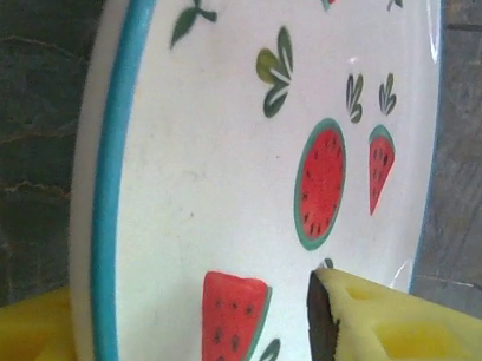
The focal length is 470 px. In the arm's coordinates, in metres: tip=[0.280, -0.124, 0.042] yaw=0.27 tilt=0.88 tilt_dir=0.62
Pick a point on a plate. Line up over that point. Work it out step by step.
Plate: at (259, 117)
Where the gripper would land: (121, 249)
Gap right in the image ~ 0.025 m
Gap up in the image ~ 0.031 m
Image right, in the arm's axes = (cos(yaw), sin(yaw)) = (cos(0.27), sin(0.27)) = (0.964, 0.267)
Image up, in the arm's axes = (-sin(yaw), cos(yaw)) = (-0.267, 0.964)
Move = gap right * image right + gap up * image up = 0.025 * (0.964, 0.267) + 0.031 * (-0.267, 0.964) = (0.016, 0.037) m
New position = tip + move = (0.280, -0.124) + (0.016, 0.037) = (0.296, -0.087) m
Length of the move = sqrt(0.016**2 + 0.037**2) = 0.040 m
Lined up before moving (within 0.02 m)? 0.040 >= 0.02, so no
